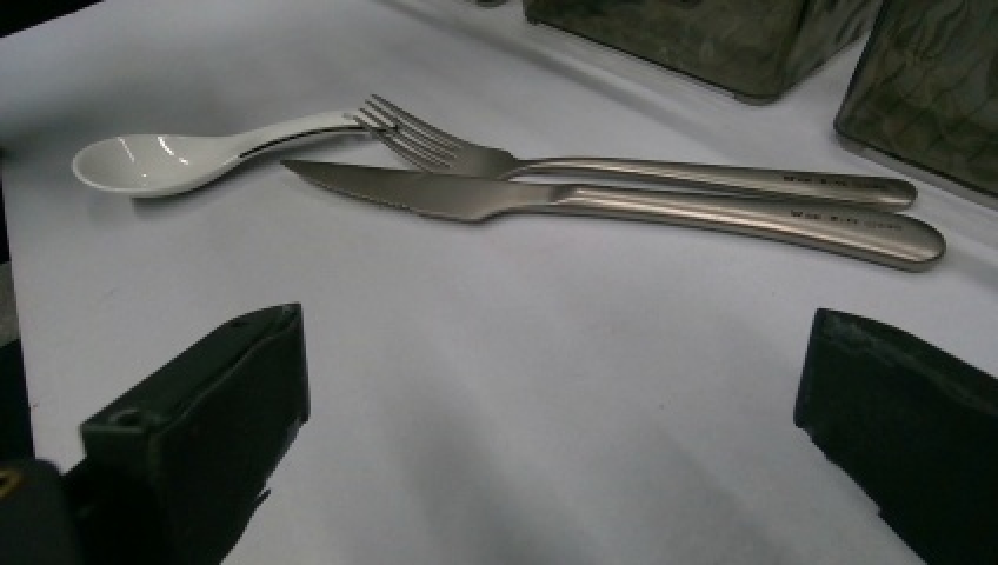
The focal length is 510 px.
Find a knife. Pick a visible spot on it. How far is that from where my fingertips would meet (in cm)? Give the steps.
Where the fingertips would meet: at (538, 312), depth: about 11.2 cm
Knife: at (886, 238), depth: about 14.3 cm
Forward = object depth - fingertip depth = 14.3 - 11.2 = 3.1 cm
Right of the fingertips: about 10.1 cm
Down from the fingertips: about -1.9 cm
Straight-line distance = sqrt(forward^2 + right^2 + down^2) = sqrt(3.1^2 + 10.1^2 + (-1.9)^2) = 10.7 cm
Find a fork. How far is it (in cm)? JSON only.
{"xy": [434, 149], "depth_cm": 21.0}
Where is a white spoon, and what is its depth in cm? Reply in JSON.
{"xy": [147, 165], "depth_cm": 22.1}
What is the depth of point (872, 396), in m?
0.066
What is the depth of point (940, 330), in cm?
12.8
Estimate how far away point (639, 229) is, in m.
0.167
